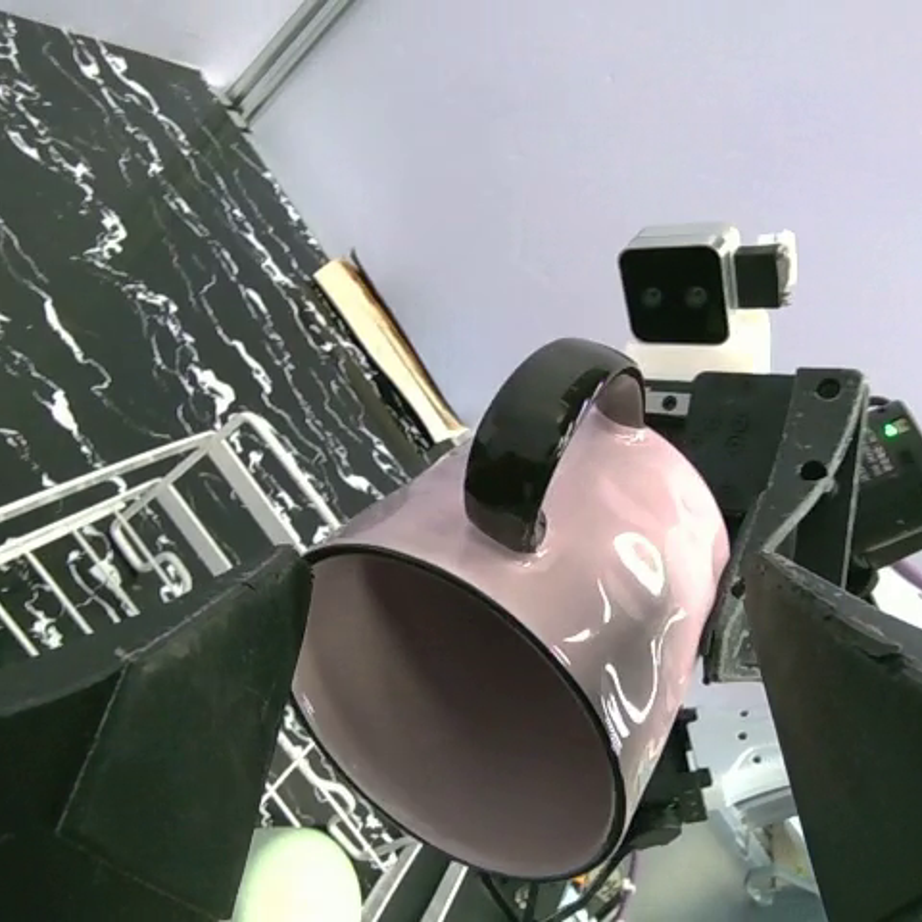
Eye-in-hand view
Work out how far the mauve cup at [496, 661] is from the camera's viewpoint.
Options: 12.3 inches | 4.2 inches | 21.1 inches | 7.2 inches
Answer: 7.2 inches
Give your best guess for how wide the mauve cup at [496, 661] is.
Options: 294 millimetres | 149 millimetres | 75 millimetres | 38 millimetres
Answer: 75 millimetres
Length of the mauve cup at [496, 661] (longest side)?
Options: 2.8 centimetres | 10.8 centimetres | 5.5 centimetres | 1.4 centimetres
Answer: 10.8 centimetres
